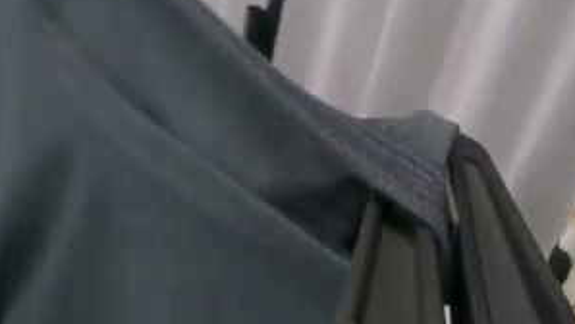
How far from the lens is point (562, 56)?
111.7 centimetres

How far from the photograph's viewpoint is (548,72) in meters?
1.152

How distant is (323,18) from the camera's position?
1.575 metres

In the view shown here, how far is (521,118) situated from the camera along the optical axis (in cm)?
122.8

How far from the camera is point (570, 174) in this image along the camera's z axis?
1166mm

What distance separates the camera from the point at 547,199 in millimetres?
1220
